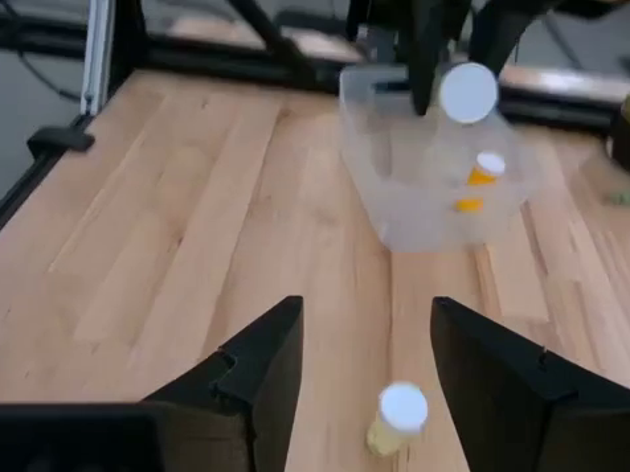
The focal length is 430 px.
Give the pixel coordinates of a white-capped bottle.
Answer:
[400,415]

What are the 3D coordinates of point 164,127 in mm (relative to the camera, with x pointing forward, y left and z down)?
(484, 167, -121)

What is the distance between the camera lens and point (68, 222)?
381 mm

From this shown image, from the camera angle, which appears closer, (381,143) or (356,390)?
(356,390)

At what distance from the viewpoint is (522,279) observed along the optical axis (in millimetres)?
377

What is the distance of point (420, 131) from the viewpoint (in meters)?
0.520

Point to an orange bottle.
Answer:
[481, 177]

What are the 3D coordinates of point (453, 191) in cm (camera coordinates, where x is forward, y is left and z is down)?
(33.2, -10.8, -3.5)

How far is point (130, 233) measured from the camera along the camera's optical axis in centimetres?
37.8

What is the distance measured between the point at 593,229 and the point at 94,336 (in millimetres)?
467

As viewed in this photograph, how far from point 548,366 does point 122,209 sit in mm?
394

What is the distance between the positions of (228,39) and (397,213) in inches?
16.47

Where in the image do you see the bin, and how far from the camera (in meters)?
(442, 197), 0.334 meters

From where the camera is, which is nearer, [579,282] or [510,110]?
[579,282]

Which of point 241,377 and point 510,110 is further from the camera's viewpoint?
point 510,110

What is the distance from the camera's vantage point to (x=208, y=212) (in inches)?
15.81

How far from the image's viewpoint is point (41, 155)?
43.7 cm

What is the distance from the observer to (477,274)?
1.238 ft

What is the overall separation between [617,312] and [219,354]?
40.3cm

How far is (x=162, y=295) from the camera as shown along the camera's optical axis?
1.109 feet
